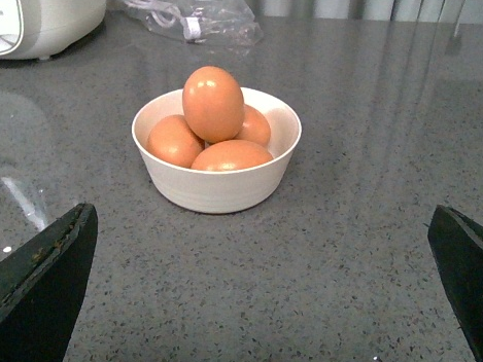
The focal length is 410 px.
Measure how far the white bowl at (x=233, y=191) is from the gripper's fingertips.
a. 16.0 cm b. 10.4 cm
a.
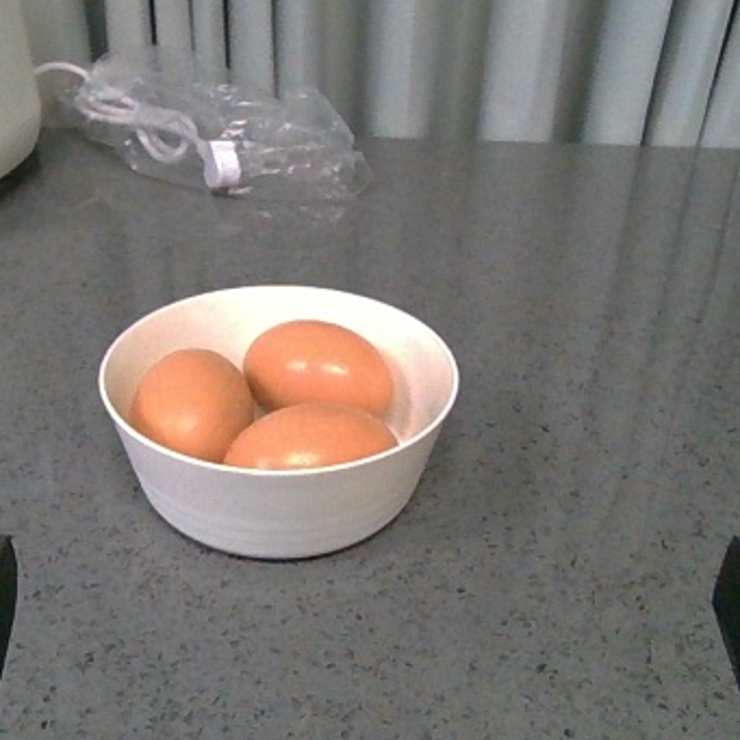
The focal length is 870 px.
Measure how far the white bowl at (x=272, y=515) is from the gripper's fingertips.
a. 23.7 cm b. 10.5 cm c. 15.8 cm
c.
